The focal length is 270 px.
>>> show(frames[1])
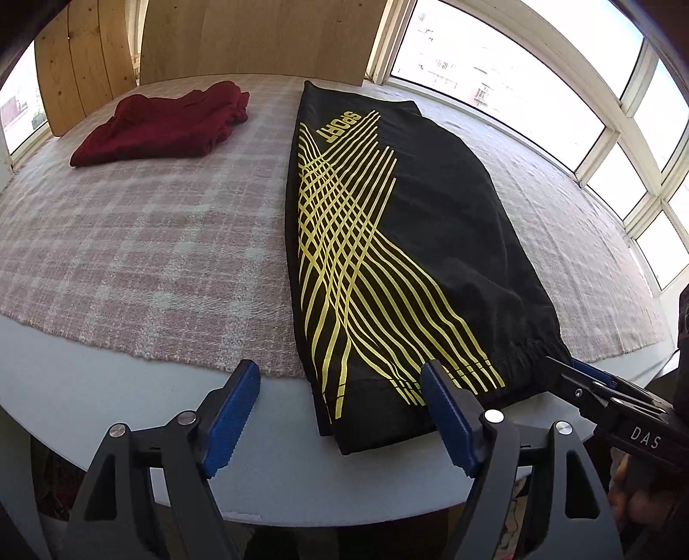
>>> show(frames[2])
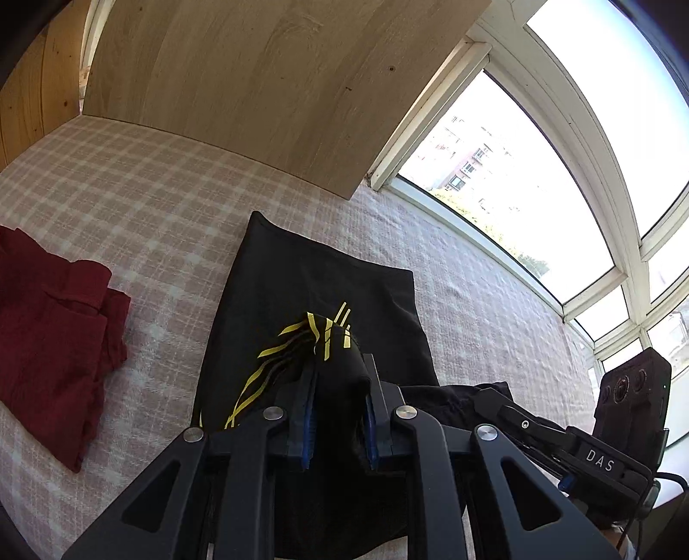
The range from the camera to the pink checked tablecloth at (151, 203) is 21.7cm.
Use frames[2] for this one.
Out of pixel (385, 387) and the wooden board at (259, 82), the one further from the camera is the wooden board at (259, 82).
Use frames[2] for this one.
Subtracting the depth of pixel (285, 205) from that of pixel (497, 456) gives -25.8cm.
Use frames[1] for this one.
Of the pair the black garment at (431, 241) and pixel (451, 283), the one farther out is the black garment at (431, 241).
